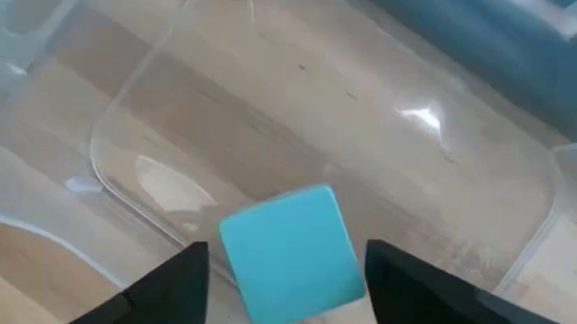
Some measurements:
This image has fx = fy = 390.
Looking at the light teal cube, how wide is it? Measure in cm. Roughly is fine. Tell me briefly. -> roughly 3 cm
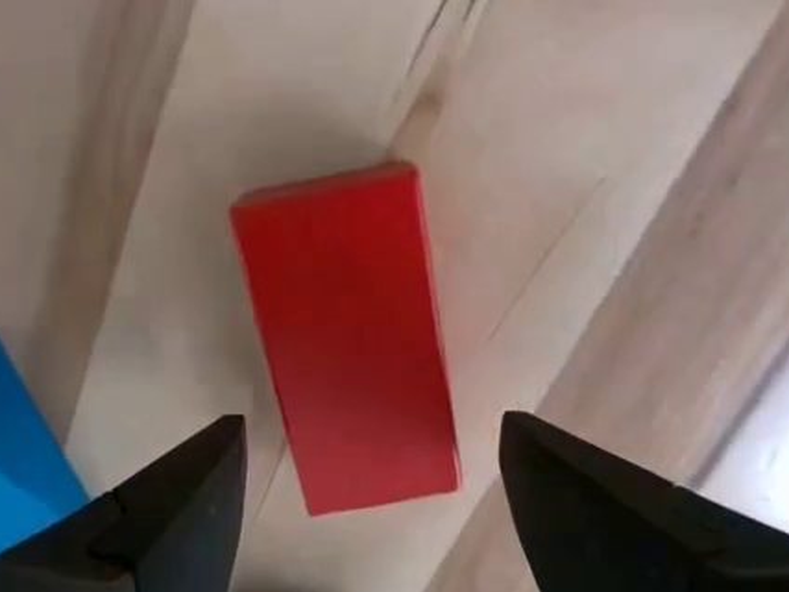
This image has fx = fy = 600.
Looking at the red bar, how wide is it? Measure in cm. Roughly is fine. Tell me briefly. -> roughly 3 cm
